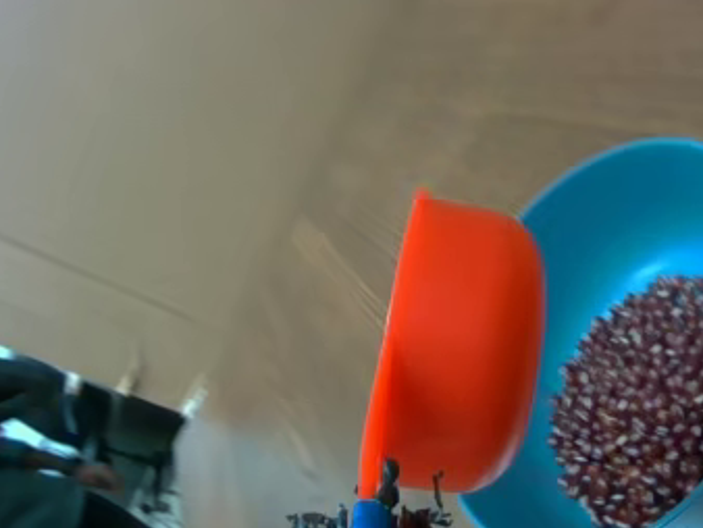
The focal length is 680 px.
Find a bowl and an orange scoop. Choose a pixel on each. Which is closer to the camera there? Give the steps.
Bowl: pixel (662, 210), depth ≈ 29.7 cm
Orange scoop: pixel (458, 366), depth ≈ 12.0 cm
Compare the depths: 12.0 < 29.7
Closer: orange scoop
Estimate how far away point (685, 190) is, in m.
0.28
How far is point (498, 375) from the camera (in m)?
0.12
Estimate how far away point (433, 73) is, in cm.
79.9
